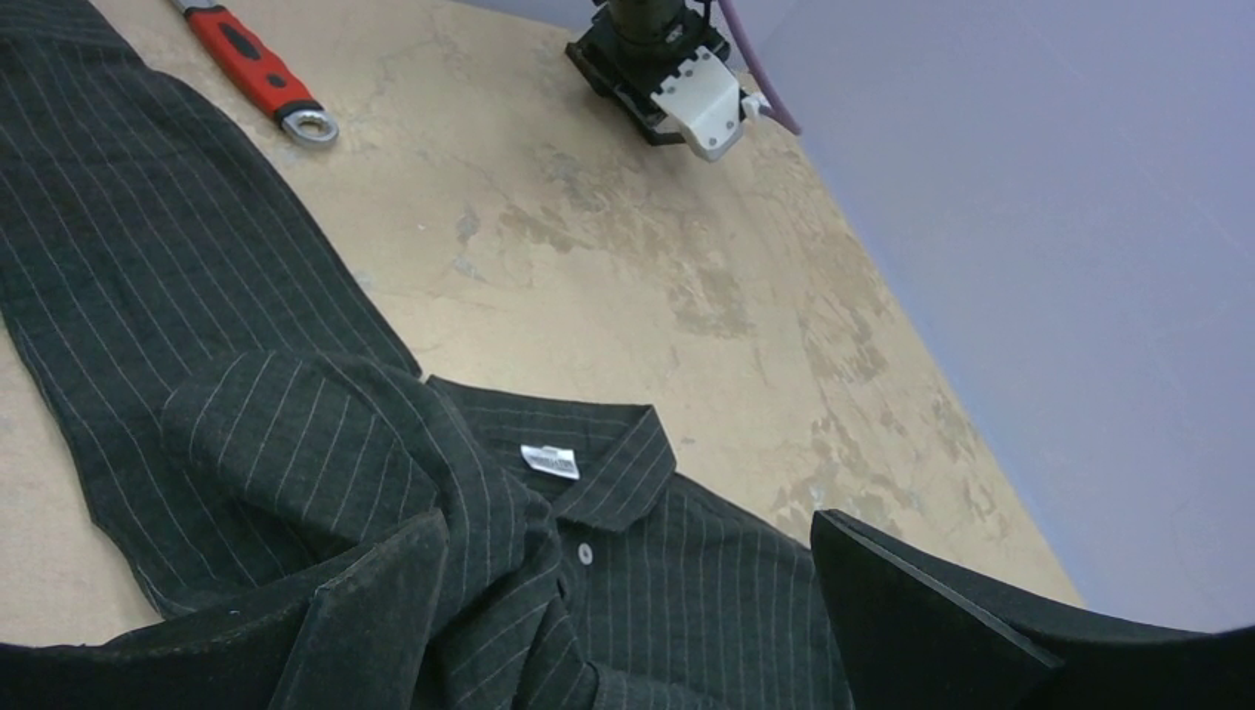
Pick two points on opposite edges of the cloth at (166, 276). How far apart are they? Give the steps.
True size: about 15.9 cm
Edges: (32, 373), (287, 189)
Size in the image = sqrt((287 - 32)^2 + (373 - 189)^2) = 314 px
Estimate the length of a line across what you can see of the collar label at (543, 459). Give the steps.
True size: about 3.3 cm
Edges: (523, 456), (576, 466)
Size in the image = sqrt((576 - 523)^2 + (466 - 456)^2) = 54 px
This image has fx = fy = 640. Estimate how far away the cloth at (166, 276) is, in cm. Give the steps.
Depth = focal length * true size / size in the image = 640 * 15.9 / 314 = 32.4 cm
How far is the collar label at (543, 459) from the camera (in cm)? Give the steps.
Depth = focal length * true size / size in the image = 640 * 3.3 / 54 = 39.1 cm
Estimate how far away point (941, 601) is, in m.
0.085
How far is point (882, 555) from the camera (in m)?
0.105
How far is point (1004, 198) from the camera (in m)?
0.586
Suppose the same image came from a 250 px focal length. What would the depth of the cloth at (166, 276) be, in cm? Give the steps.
Depth = focal length * true size / size in the image = 250 * 15.9 / 314 = 12.7 cm
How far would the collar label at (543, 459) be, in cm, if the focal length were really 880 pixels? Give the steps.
Depth = focal length * true size / size in the image = 880 * 3.3 / 54 = 53.8 cm
